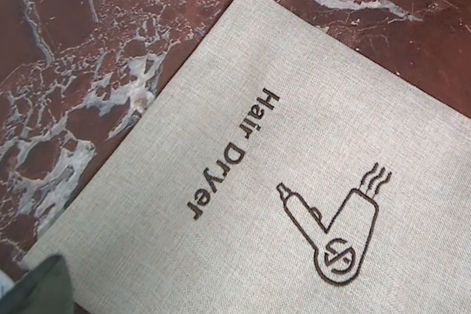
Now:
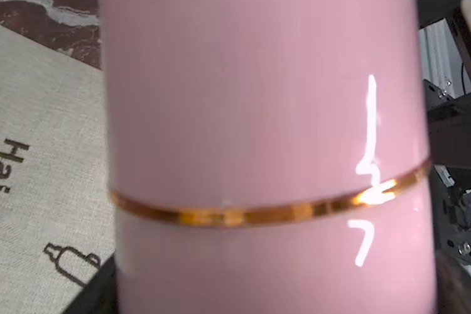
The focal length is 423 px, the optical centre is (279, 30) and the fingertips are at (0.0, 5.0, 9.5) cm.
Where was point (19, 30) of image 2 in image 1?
[290, 8]
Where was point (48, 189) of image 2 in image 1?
[288, 137]
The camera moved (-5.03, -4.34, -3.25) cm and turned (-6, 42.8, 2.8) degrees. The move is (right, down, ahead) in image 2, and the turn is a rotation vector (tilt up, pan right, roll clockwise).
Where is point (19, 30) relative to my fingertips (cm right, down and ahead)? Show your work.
In image 1: (290, 8)
Lens distortion: small
Corrected for the turn = (290, 8) rotated by (6, -42.8, -2.8) degrees = (-99, -45)
Parallax in x = -99 - 19 = -118 px
Pixels from centre = -99 - 279 = -378 px
Depth = (focal length · move right - pixels from centre · move ahead) / parallax = (423 · (-5.03) - (-378) · (-3.25)) / (-118) = (-2127.69 - 1228.5) / (-118) = -3356.19 / (-118) = 28.4 cm
Right of the camera = (x - centre x) · depth / focal length = (19 - 279) · 28.4 / 423 = -17.5 cm
Down from the camera = (y - centre y) · depth / focal length = (30 - 30) · 28.4 / 423 = 0.0 cm
From the fingertips = (right, down, depth) - fingertips = (-17.5, 0.0, 28.4) - (0.0, 5.0, 9.5) = (-17.5, -5.0, 18.9) cm
Would the fingertips close on that exact spot? no
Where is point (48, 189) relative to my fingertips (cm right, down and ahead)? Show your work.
In image 1: (288, 137)
Lens distortion: small
Corrected for the turn = (288, 137) rotated by (6, -42.8, -2.8) degrees = (-84, 124)
Parallax in x = -84 - 48 = -132 px
Pixels from centre = -84 - 279 = -363 px
Depth = (focal length · move right - pixels from centre · move ahead) / parallax = (423 · (-5.03) - (-363) · (-3.25)) / (-132) = (-2127.69 - 1179.75) / (-132) = -3307.44 / (-132) = 25.1 cm
Right of the camera ≈ -13.7 cm
Down from the camera ≈ 8.8 cm
From the fingertips = (right, down, depth) - fingertips = (-13.7, 8.8, 25.1) - (0.0, 5.0, 9.5) = (-13.7, 3.8, 15.6) cm
Would the fingertips close on that exact spot? no
